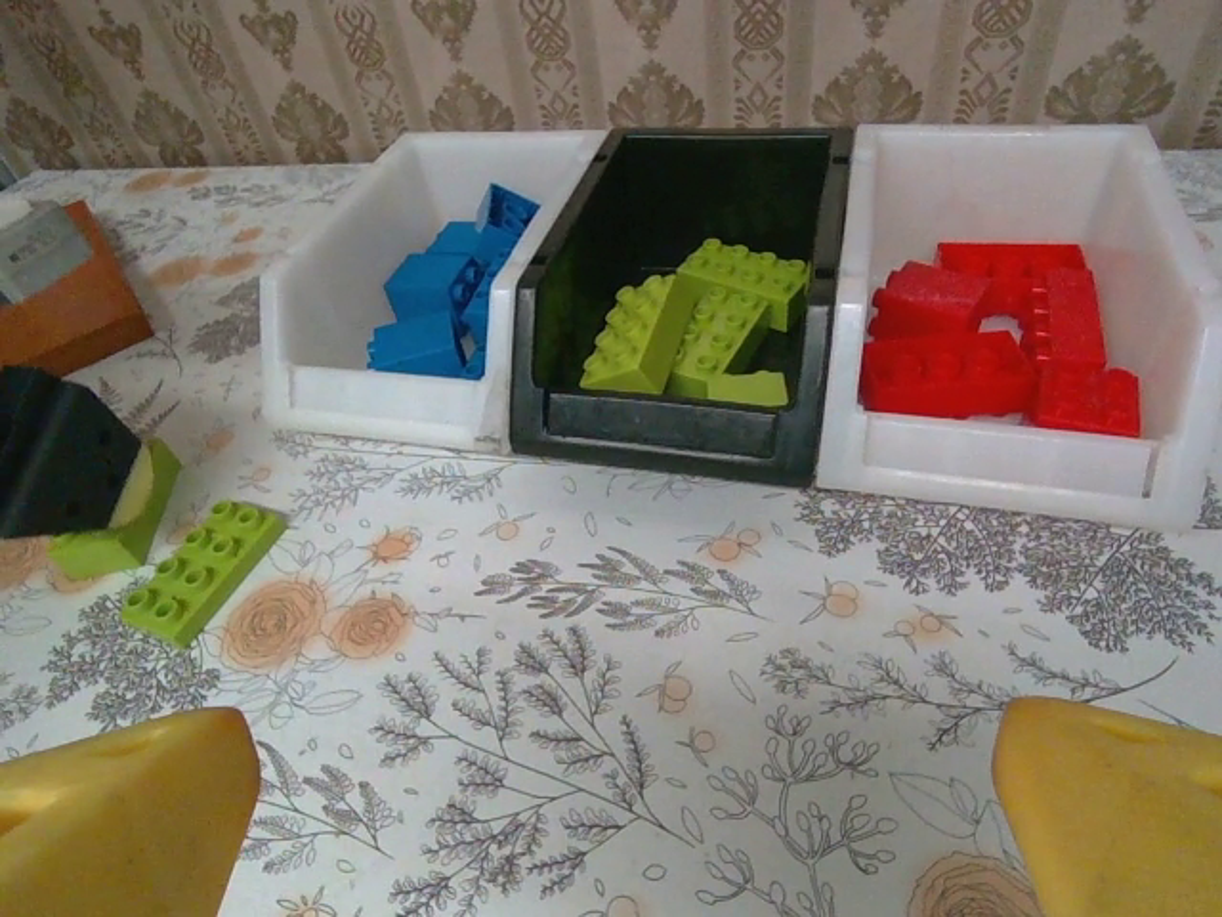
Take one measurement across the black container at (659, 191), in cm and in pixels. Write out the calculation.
Physical size ~ 11.9 cm
Edge pixels: (523, 273), (830, 308)
Size in pixels = sqrt((830 - 523)**2 + (308 - 273)**2) = 309 px
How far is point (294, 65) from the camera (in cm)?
55.9
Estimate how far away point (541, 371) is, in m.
0.302
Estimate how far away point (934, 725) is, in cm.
23.3
